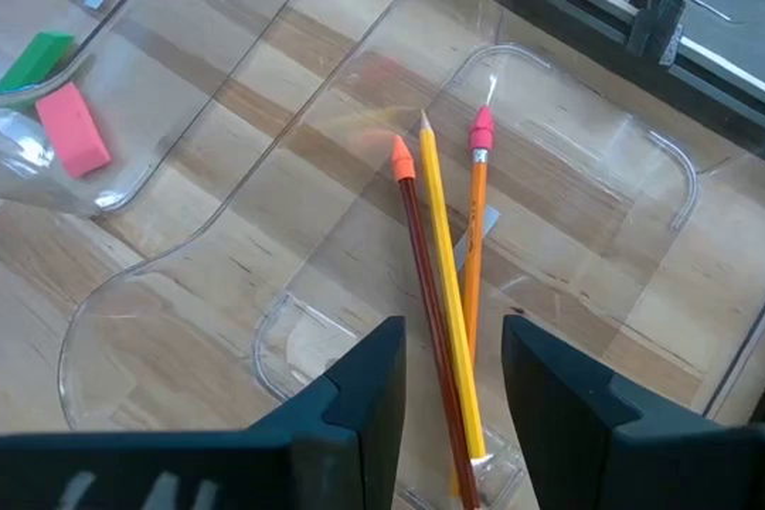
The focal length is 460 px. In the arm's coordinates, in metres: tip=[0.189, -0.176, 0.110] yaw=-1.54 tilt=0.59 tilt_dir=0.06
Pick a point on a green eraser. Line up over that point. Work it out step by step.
Green eraser: at (47, 48)
Where the gripper would land: (443, 351)
Offset right in the image ≈ -0.214 m
Offset up in the image ≈ 0.161 m
Image right, in the arm's axes = (cos(yaw), sin(yaw)) = (cos(-1.54), sin(-1.54)) = (0.031, -1.000)
Image up, in the arm's axes = (-sin(yaw), cos(yaw)) = (1.000, 0.031)
Move = offset right * image right + offset up * image up = -0.214 * (0.031, -1.000) + 0.161 * (1.000, 0.031) = (0.154, 0.219) m
Target = tip + move = (0.189, -0.176) + (0.154, 0.219) = (0.343, 0.043) m
Distance to move = sqrt(0.154^2 + 0.219^2) = 0.268 m
Lined up before moving (within 0.02 m)? 0.268 >= 0.02, so no
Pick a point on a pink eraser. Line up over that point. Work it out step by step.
Pink eraser: at (63, 111)
Where the gripper would land: (443, 351)
Offset right in the image ≈ -0.204 m
Offset up in the image ≈ 0.126 m
Image right, in the arm's axes = (cos(yaw), sin(yaw)) = (cos(-1.54), sin(-1.54)) = (0.031, -1.000)
Image up, in the arm's axes = (-sin(yaw), cos(yaw)) = (1.000, 0.031)
Move = offset right * image right + offset up * image up = -0.204 * (0.031, -1.000) + 0.126 * (1.000, 0.031) = (0.120, 0.208) m
Target = tip + move = (0.189, -0.176) + (0.120, 0.208) = (0.309, 0.032) m
Distance to move = sqrt(0.120^2 + 0.208^2) = 0.240 m
Lined up before moving (within 0.02 m)? 0.240 >= 0.02, so no
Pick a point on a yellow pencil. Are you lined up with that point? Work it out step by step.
Yellow pencil: at (428, 140)
Where the gripper would land: (443, 351)
Offset right in the image ≈ -0.007 m
Offset up in the image ≈ 0.108 m
Image right, in the arm's axes = (cos(yaw), sin(yaw)) = (cos(-1.54), sin(-1.54)) = (0.031, -1.000)
Image up, in the arm's axes = (-sin(yaw), cos(yaw)) = (1.000, 0.031)
Move = offset right * image right + offset up * image up = -0.007 * (0.031, -1.000) + 0.108 * (1.000, 0.031) = (0.108, 0.010) m
Target = tip + move = (0.189, -0.176) + (0.108, 0.010) = (0.297, -0.166) m
Distance to move = sqrt(0.108^2 + 0.010^2) = 0.108 m
Lined up (within 0.02 m)? 0.108 >= 0.02, so no
